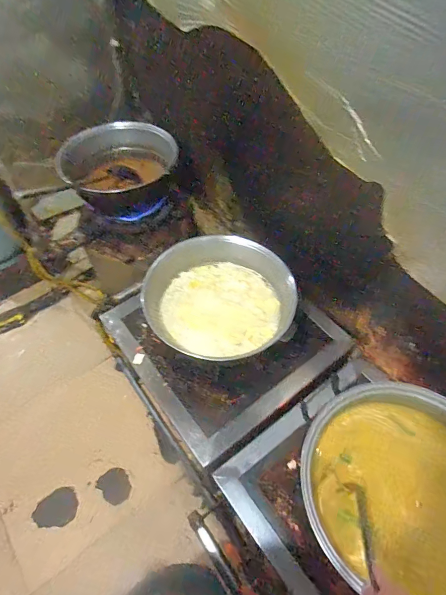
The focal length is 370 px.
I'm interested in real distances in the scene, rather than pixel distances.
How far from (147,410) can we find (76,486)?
1.238 feet

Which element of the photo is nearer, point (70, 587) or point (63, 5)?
point (70, 587)

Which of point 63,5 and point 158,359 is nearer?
point 158,359

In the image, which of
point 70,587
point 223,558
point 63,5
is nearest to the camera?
point 223,558

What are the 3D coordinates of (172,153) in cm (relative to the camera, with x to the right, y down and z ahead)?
(-20.4, -58.8, 152.2)

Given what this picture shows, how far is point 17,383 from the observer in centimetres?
174.3

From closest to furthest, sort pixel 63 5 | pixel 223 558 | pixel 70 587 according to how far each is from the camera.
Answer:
pixel 223 558 < pixel 70 587 < pixel 63 5

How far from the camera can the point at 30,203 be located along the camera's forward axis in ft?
5.701

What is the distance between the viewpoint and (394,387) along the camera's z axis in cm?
99.0

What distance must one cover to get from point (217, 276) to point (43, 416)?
1005 millimetres

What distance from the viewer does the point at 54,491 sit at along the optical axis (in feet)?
4.684

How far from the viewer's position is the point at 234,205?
60.96 inches

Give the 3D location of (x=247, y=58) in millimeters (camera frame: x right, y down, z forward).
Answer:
(87, -858, 1337)

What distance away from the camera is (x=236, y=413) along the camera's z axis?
1.085m

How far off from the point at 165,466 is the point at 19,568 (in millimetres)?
573

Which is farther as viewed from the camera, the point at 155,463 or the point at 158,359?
the point at 155,463

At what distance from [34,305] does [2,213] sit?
1.586 feet

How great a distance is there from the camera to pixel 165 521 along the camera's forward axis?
54.19 inches

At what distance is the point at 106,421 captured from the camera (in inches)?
61.10

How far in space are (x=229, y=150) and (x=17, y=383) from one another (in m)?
1.423

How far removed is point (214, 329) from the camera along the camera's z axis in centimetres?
114.6

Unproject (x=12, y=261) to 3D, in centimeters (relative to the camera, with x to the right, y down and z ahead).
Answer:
(-107.1, -18.6, 189.8)

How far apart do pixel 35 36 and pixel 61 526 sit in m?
1.850
